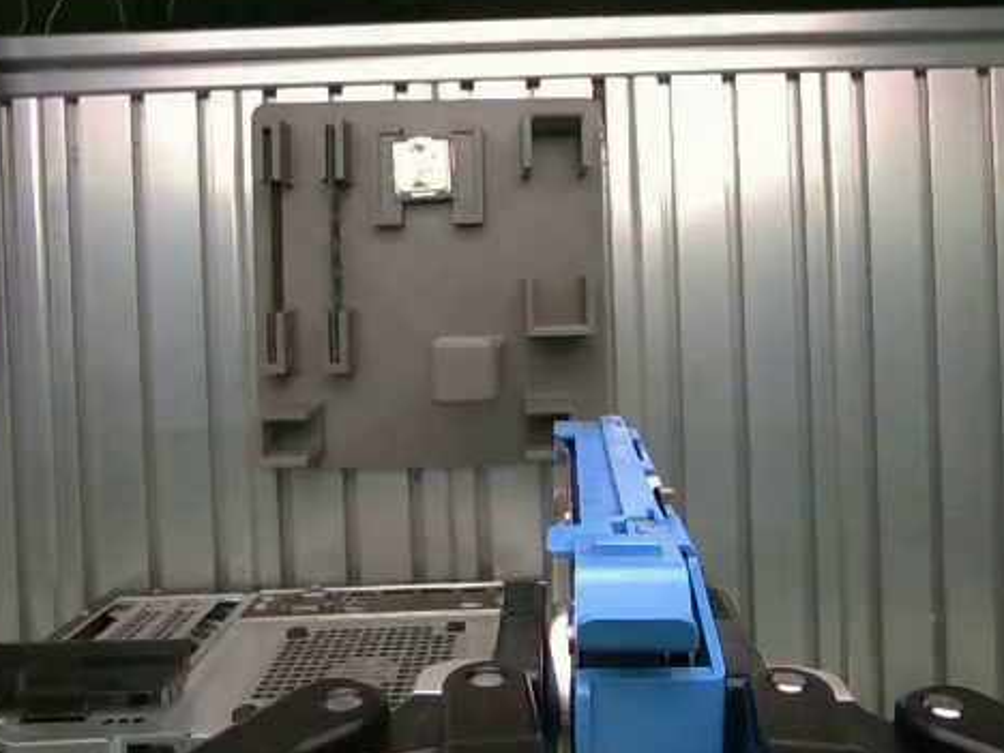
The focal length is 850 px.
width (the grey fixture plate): 8 inches
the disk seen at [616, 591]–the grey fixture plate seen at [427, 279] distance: 16 inches
